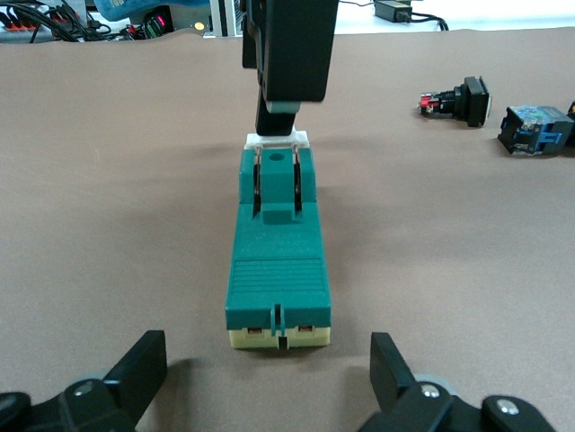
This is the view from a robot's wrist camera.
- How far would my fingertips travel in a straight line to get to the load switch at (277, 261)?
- approx 1.8 in
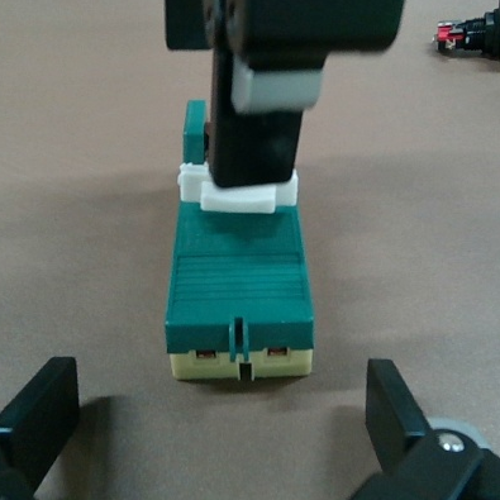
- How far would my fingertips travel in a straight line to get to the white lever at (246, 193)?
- approx 2.7 in
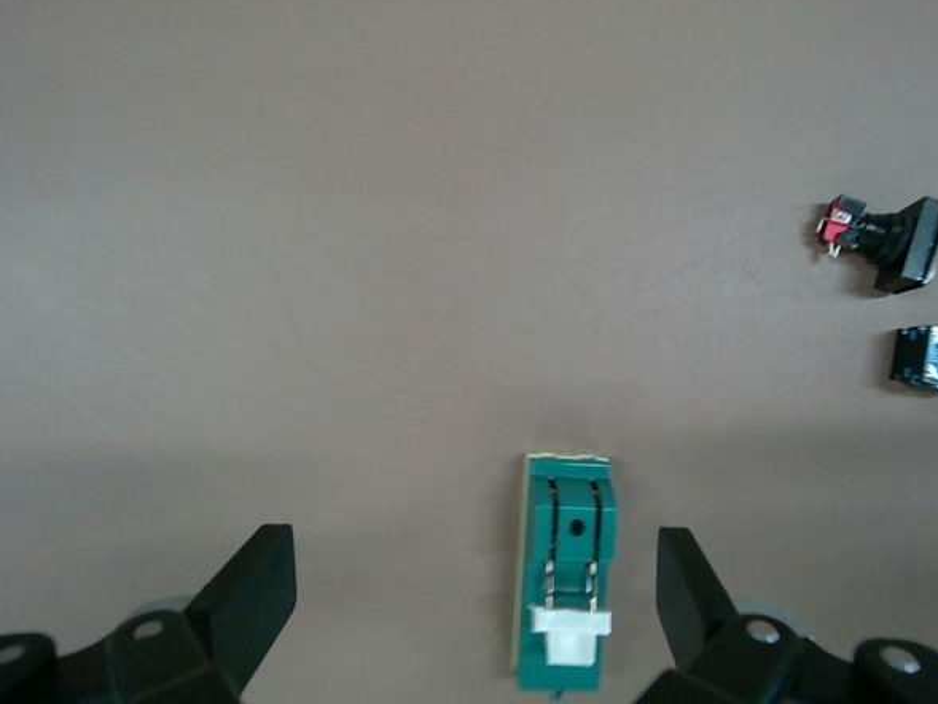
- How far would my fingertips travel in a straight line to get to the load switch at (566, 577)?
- approx 6.4 in
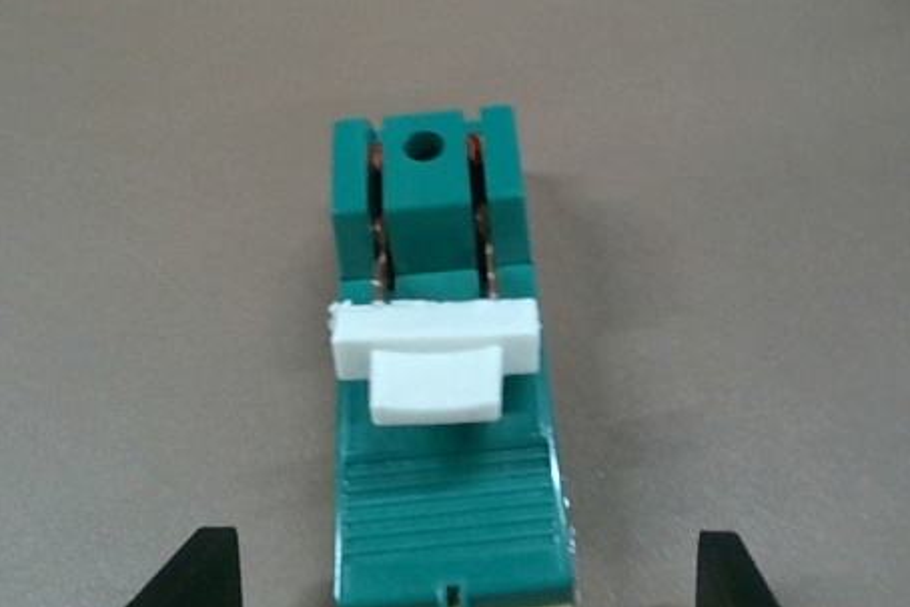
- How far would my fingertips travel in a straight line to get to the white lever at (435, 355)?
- approx 2.2 in
